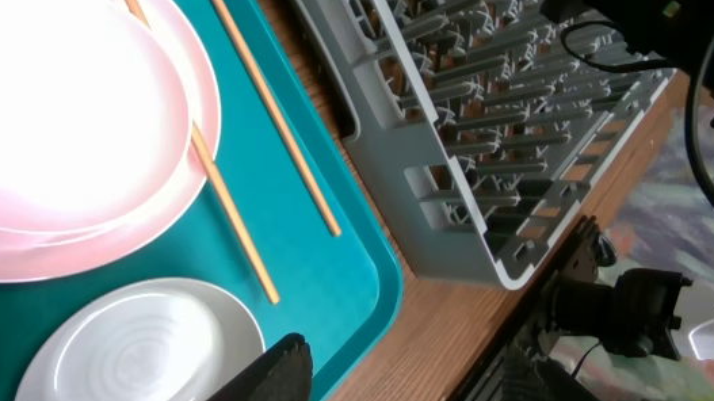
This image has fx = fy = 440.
Question: Looking at the gripper, is the pink bowl at (x=84, y=123) off to its left or its right?
Answer: left

Question: Looking at the gripper, is the teal tray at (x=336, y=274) off to its left or its right?
Answer: left

Question: From the fingertips, how far forward (along the gripper axis) is the pink bowl at (x=84, y=123)?
Answer: 16.9 centimetres

Question: Quick check: fingertips to the teal tray, along the approach axis, how far?
Answer: 22.8 centimetres

